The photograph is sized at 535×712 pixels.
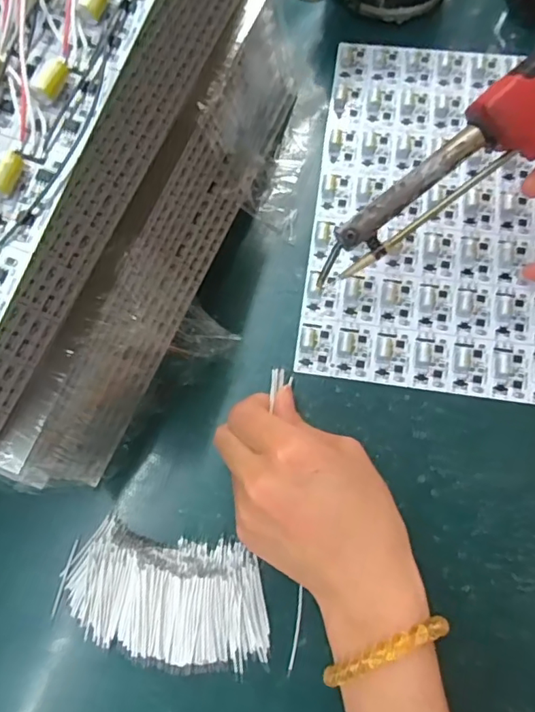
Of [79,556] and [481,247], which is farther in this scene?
[481,247]

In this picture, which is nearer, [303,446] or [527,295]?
[303,446]

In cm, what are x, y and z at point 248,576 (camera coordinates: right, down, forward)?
(-1.0, 11.8, 28.6)

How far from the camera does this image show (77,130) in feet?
0.57

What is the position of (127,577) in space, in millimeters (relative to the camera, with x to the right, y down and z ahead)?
(-73, 115, 277)

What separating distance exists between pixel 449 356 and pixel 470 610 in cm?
13.8

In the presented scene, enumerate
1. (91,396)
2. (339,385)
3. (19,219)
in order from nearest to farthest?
(19,219) → (91,396) → (339,385)

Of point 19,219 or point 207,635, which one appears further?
point 207,635

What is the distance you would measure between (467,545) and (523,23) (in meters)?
0.35

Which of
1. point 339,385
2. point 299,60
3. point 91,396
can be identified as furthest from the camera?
point 299,60

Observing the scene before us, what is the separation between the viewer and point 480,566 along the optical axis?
29.1 centimetres

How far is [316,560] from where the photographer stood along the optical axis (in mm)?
245

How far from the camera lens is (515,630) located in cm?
28.1

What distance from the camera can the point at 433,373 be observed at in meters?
0.32

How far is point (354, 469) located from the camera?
0.25m

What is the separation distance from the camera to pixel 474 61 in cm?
37.0

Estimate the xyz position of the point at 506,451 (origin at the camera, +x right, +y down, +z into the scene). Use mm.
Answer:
(133, 54, 303)

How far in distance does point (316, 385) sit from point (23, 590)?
0.648ft

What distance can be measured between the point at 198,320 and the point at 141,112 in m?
0.11

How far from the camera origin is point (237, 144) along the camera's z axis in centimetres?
33.0

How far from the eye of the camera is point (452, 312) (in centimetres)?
32.4

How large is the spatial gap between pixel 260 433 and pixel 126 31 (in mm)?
170

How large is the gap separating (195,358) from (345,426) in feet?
0.31
